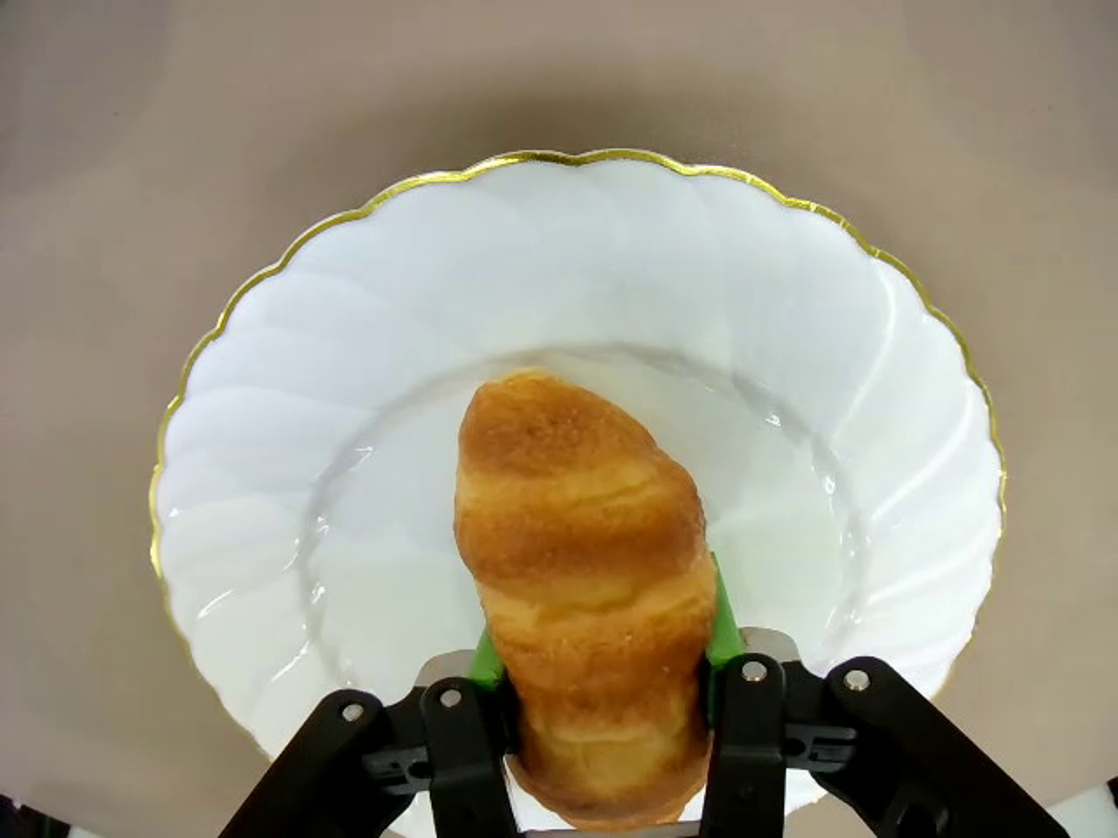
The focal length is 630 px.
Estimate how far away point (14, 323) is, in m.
0.129
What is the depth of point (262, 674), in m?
0.160
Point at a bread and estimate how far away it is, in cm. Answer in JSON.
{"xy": [580, 528], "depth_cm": 10.6}
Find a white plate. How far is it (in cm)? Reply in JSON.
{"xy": [781, 357], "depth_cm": 12.3}
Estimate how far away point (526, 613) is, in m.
0.107
